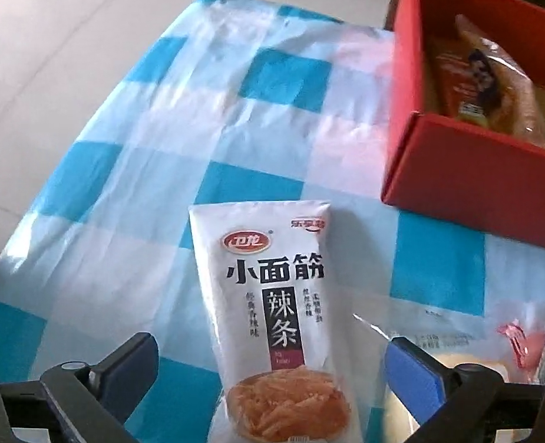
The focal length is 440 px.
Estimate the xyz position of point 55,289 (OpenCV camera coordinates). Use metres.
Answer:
(-0.113, 0.035, 0.209)

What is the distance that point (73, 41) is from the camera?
0.729 m

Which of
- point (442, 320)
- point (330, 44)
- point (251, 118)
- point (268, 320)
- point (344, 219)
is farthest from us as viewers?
point (330, 44)

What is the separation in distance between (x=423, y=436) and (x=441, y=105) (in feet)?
0.849

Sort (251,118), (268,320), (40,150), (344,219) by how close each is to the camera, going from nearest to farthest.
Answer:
(268,320) → (344,219) → (251,118) → (40,150)

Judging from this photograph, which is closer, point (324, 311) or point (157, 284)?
point (324, 311)

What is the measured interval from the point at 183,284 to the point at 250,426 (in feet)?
0.274

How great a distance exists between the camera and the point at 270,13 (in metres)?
0.336

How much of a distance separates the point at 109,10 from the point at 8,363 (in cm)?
79.4

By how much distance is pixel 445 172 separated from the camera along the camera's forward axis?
20.5 cm

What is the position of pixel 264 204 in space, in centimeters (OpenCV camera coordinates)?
(-0.4, -0.9, 22.7)

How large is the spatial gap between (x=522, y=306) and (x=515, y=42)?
218 mm

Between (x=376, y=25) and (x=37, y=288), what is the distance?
29.20 inches

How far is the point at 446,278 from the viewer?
0.723 feet

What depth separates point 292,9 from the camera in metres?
0.345

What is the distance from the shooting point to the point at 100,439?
2.65 inches

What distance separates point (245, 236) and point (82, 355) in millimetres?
99

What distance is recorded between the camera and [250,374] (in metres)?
0.167

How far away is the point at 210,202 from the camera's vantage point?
236mm

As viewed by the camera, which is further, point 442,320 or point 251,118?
point 251,118

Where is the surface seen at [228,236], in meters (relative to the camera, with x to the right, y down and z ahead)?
(-0.021, 0.007, 0.210)

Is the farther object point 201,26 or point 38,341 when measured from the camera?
point 201,26

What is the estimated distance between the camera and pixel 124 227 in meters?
0.228
